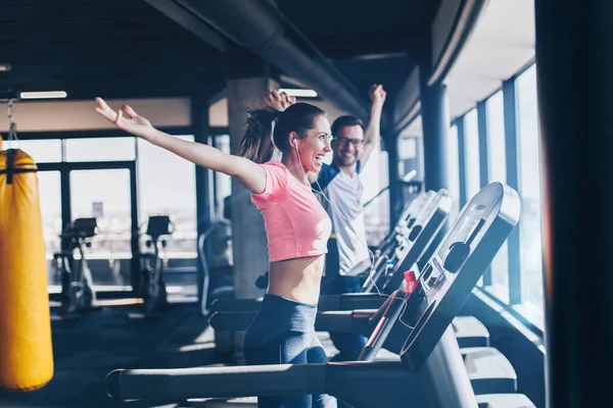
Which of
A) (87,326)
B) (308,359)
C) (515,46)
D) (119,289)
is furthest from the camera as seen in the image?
(119,289)

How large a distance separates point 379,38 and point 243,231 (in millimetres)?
1869

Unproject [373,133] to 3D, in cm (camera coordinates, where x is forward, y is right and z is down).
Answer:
(202, 24, -25)

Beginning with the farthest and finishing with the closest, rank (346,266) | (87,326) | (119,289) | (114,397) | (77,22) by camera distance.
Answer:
(119,289), (87,326), (77,22), (346,266), (114,397)

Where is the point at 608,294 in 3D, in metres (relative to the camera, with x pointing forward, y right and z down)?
(1.24, 0.66, 0.20)

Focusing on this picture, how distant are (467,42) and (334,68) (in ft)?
3.00

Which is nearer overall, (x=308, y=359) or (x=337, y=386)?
(x=337, y=386)

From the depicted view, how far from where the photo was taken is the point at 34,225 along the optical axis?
354cm

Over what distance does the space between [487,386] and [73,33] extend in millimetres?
4407

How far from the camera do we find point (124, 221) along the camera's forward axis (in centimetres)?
742

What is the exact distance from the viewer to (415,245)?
6.15 ft

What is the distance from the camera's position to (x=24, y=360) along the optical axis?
3562 millimetres

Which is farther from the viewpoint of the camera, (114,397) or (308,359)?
(308,359)

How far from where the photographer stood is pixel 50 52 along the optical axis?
550cm

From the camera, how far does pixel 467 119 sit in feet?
19.9

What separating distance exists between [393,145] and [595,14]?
3.26 metres

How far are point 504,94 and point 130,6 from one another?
3030 millimetres

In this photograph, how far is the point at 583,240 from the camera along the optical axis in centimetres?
126

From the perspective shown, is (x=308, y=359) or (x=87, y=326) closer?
(x=308, y=359)

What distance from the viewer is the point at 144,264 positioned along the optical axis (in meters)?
7.11

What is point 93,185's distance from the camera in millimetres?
7328

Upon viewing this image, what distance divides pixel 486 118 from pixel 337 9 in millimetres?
1849

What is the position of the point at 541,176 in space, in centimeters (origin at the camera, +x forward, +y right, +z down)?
(141, 59, -7)
